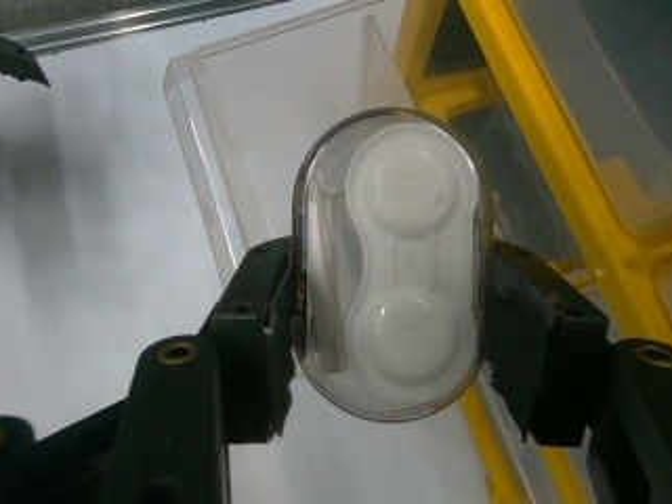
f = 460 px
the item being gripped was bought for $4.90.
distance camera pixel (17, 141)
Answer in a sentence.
The estimated depth of pixel (17, 141) from the camera is 36 cm.
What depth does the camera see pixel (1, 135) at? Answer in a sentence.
The z-distance from the camera to pixel (1, 135) is 36 cm.
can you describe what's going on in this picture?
a dark two-fingered gripper is holding a clear oval case with a white, two-lobed piece inside. behind it there's a clear plastic bin or drawer and a yellow frame with see-through panels, all over a pale surface.
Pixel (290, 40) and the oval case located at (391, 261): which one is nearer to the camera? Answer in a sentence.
Depth-wise, of pixel (290, 40) and the oval case located at (391, 261), the nearer is the oval case located at (391, 261).
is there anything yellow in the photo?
yes, there's a yellow frame on the right side.
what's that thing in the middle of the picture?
it's a clear oval case with a white, two-lobed piece inside, which looks like a contact lens case.
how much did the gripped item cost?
$4.90
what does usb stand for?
universal serial bus
